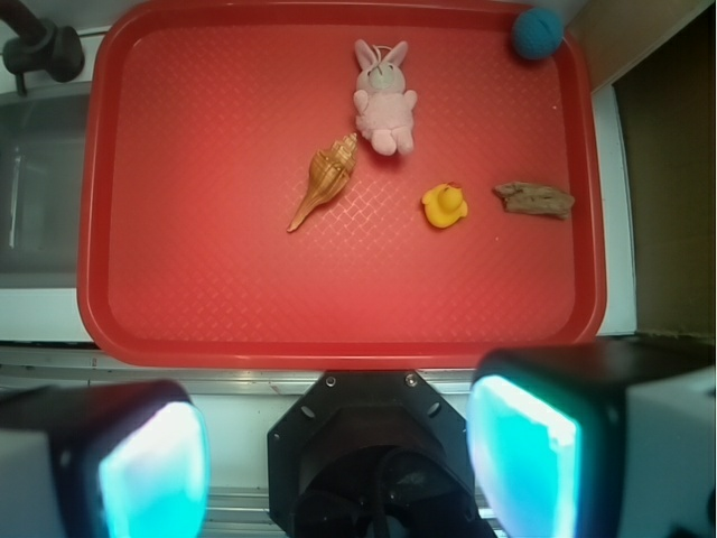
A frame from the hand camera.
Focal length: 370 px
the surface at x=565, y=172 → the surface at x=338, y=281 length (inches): 8.1
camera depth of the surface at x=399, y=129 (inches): 10.4
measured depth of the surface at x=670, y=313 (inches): 10.5
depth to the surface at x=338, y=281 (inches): 11.3
